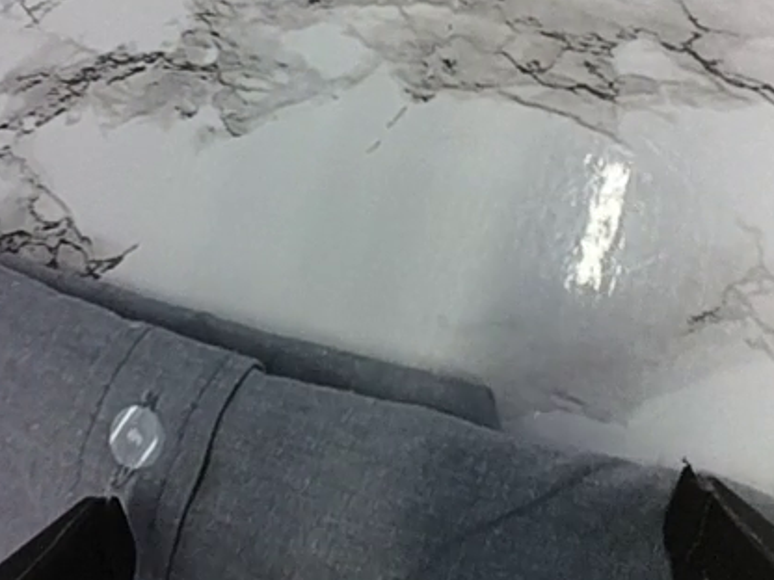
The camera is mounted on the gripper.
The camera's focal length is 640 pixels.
Query: how to center the jaws on the button near <136, 434>? left or right, up or down, how much
(A) right by 4.8 centimetres; up by 0.3 centimetres (B) left by 4.8 centimetres; up by 0.3 centimetres
Result: B
Query: How far must the jaws travel forward to reach the level of the button near <136, 434>?
(A) 3.7 centimetres (B) 2.0 centimetres
Result: B
Query: What is the two-direction offset between the gripper axis and the pinched grey cloth near <335, 508>?
Result: Left by 0.9 centimetres; up by 0.3 centimetres
